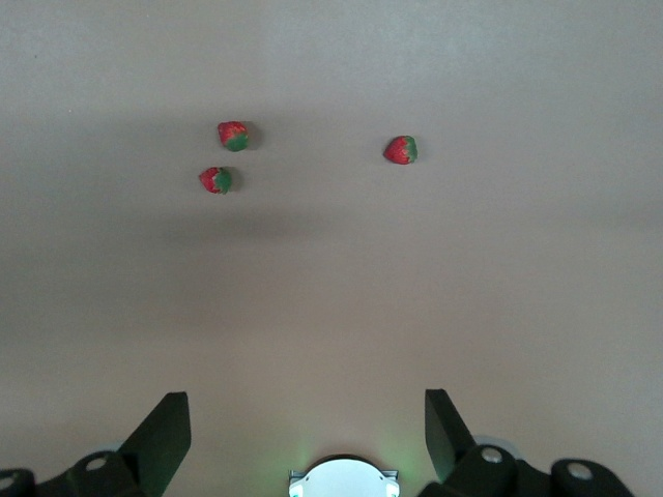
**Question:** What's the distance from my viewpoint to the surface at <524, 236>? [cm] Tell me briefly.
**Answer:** In this image, the depth of the surface at <524, 236> is roughly 51.0 cm.

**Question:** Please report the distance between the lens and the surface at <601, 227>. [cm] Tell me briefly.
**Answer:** The depth of the surface at <601, 227> is 50.5 cm.

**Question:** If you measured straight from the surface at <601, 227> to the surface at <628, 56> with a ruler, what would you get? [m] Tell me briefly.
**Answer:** The Euclidean distance from the surface at <601, 227> to the surface at <628, 56> measures 0.197 m.

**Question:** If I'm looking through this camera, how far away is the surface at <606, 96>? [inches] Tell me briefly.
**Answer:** Relative to the camera, the surface at <606, 96> sits at a depth of 17.4 in.

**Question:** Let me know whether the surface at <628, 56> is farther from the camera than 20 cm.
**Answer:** yes

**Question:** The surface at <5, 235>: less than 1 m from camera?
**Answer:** yes

